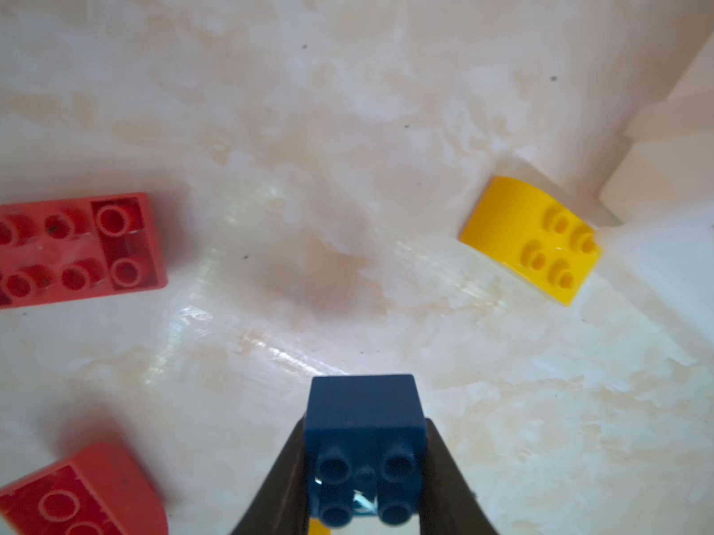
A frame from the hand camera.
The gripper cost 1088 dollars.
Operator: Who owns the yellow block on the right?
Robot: I can't tell from the photo who owns the yellow block.
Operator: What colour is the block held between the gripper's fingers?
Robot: The block held by the gripper is dark blue.
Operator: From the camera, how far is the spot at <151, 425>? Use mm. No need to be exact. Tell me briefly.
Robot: Estimated at 140 millimeters.
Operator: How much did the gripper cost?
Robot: The gripper cost 1088 dollars.
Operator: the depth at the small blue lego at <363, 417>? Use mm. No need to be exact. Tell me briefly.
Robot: Roughly 78 millimeters from the viewpoint.
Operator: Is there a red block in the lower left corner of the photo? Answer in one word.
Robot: Yes
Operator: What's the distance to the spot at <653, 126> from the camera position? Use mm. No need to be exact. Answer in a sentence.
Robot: That's 125 millimeters.
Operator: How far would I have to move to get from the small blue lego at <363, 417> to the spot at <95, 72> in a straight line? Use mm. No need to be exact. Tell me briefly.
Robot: Looks like 141 millimeters.
